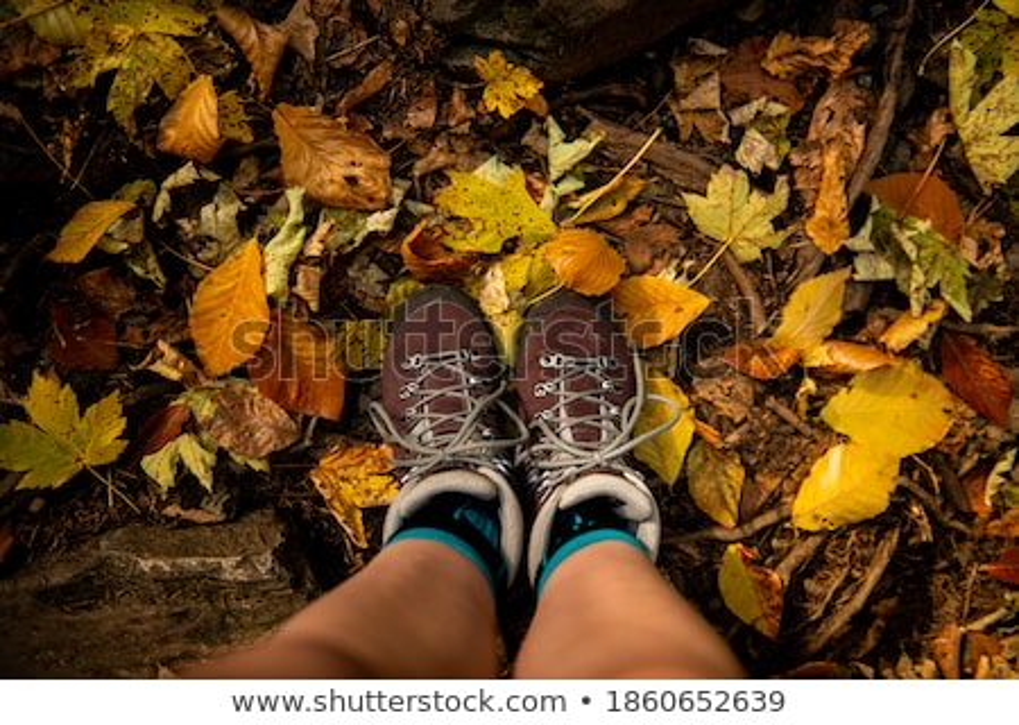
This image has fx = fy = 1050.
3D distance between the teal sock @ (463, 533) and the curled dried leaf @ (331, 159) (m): 0.314
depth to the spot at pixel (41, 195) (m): 0.843
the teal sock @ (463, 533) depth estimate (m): 0.789
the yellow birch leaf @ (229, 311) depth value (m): 0.842
